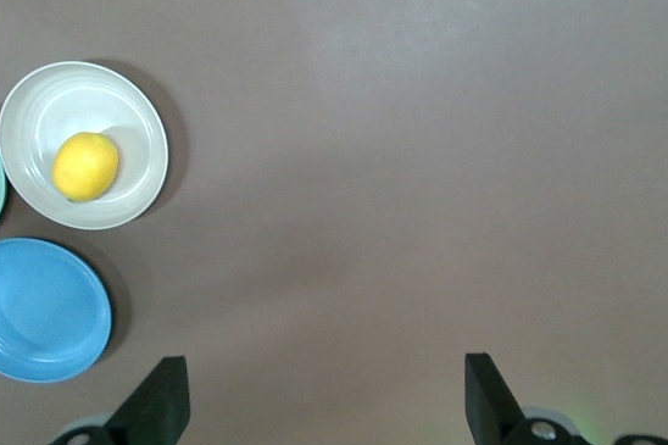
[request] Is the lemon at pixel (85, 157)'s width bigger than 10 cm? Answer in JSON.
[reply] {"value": false}
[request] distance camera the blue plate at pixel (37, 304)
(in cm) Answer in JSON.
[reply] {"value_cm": 60.8}
